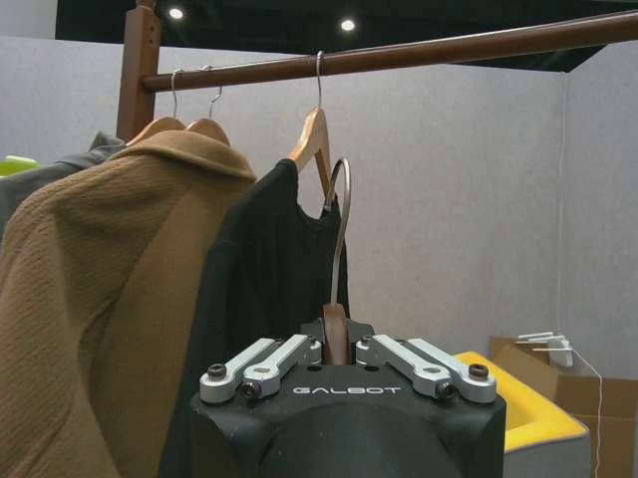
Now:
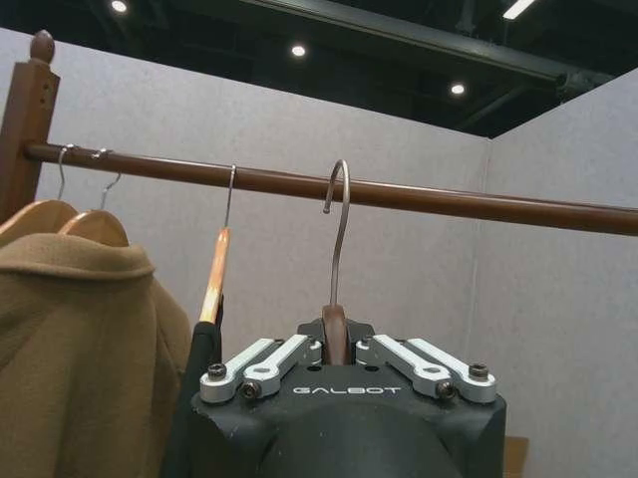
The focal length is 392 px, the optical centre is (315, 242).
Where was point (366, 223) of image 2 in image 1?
[436, 177]
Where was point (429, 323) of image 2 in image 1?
[513, 274]
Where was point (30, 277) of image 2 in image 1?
[166, 160]
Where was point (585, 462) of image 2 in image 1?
out of view
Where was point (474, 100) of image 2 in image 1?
hidden
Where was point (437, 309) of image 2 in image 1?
[520, 259]
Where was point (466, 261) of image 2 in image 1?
[549, 206]
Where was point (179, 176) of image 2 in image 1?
[273, 75]
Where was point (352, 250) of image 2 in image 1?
[424, 206]
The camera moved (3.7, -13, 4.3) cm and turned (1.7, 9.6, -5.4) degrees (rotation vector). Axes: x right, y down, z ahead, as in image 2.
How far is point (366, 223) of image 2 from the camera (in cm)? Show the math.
In image 1: (436, 177)
Lens distortion: small
With the camera's turn undone = (436, 177) rotated by (-1.7, -9.6, 5.4) degrees = (371, 199)
Parallax in y = 199 − 223 = -24 px
Pixels from centre = 199 − 242 = -43 px
Depth = (focal length × move down − pixels from centre × move ahead) / parallax = (392 × (-13) − (-43) × 4.3) / (-24) = (-5096 − (-184.9)) / (-24) = -4911.1 / (-24) = 204.6 cm
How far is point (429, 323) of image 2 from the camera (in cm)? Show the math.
In image 1: (513, 274)
Lens distortion: small
With the camera's turn undone = (513, 274) rotated by (-1.7, -9.6, 5.4) degrees = (433, 298)
Parallax in y = 298 − 323 = -25 px
Pixels from centre = 298 − 242 = 56 px
Depth = (focal length × move down − pixels from centre × move ahead) / parallax = (392 × (-13) − 56 × 4.3) / (-25) = (-5096 − 240.8) / (-25) = -5336.8 / (-25) = 213.5 cm
